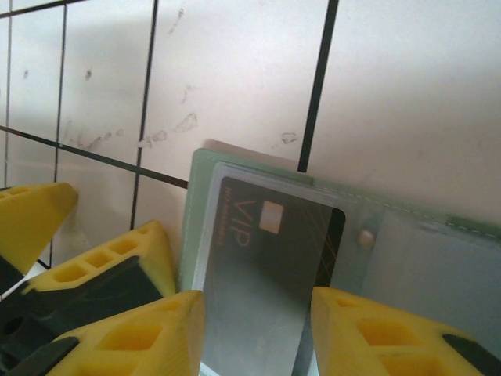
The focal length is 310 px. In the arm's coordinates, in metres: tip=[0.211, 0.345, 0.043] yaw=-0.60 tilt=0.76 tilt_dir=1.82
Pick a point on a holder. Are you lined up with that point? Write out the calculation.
Holder: pixel (423, 251)
Going straight down, the gripper lands at: (296, 285)
Error right in the picture ≈ 0.041 m
Error up in the picture ≈ 0.015 m
Picture right, in the arm's axes = (cos(yaw), sin(yaw)) = (cos(-0.60), sin(-0.60)) = (0.825, -0.565)
Picture up, in the arm's axes = (-sin(yaw), cos(yaw)) = (0.565, 0.825)
Move = error right × picture right + error up × picture up = 0.041 × (0.825, -0.565) + 0.015 × (0.565, 0.825) = (0.042, -0.011) m
Target = tip + move = (0.211, 0.345) + (0.042, -0.011) = (0.253, 0.334) m
Length of the move = √(0.042² + (-0.011)²) = 0.043 m
Lined up (within 0.02 m)? 0.043 ≥ 0.02, so no
